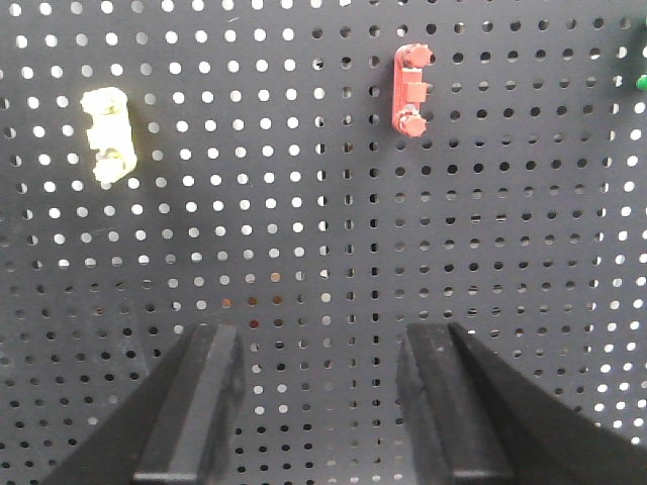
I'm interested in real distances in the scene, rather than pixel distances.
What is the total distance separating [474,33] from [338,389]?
0.25 m

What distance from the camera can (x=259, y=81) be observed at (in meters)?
0.29

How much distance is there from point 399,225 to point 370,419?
0.471 feet

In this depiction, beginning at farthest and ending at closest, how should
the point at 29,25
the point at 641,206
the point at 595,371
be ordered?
the point at 595,371 → the point at 641,206 → the point at 29,25

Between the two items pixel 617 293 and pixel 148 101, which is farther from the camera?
pixel 617 293

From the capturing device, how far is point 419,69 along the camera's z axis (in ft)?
0.87

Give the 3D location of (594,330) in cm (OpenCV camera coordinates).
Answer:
(18.6, 7.1, 34.5)

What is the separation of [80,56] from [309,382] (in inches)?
9.77

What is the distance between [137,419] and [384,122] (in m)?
0.25

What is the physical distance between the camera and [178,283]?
0.32 m

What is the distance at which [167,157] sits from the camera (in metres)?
0.30

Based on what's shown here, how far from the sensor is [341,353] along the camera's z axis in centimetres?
34.2

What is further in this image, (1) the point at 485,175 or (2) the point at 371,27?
(1) the point at 485,175

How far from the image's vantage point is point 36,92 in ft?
0.94

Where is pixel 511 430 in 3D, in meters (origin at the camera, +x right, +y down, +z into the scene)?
(0.028, 0.031, 0.076)

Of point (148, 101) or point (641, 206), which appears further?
point (641, 206)

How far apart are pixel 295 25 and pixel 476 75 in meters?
0.11

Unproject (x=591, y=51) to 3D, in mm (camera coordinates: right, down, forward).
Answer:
(161, -106, 303)

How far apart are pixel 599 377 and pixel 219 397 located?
346 millimetres

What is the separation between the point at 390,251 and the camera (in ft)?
1.06

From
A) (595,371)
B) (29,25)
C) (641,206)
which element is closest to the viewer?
(29,25)

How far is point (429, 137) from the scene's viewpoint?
12.13 inches

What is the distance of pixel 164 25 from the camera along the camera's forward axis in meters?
0.28
